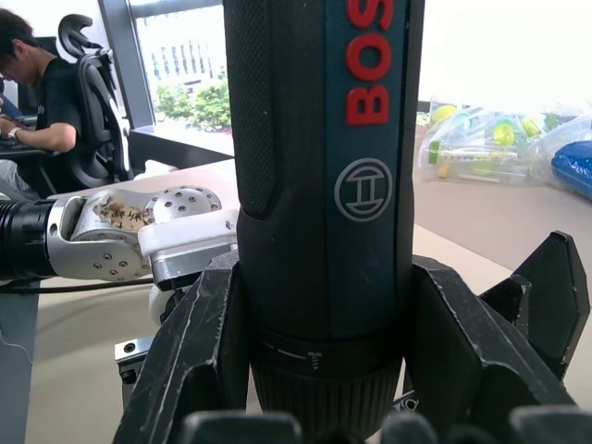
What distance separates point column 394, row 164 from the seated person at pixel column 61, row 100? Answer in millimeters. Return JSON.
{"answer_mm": 1430}
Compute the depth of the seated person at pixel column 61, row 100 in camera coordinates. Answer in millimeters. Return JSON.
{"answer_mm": 1187}
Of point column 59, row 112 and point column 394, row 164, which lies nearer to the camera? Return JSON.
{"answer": "point column 394, row 164"}
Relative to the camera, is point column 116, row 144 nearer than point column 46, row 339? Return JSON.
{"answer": false}
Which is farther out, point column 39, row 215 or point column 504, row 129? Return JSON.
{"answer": "point column 504, row 129"}
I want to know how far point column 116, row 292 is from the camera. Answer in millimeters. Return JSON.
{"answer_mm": 349}
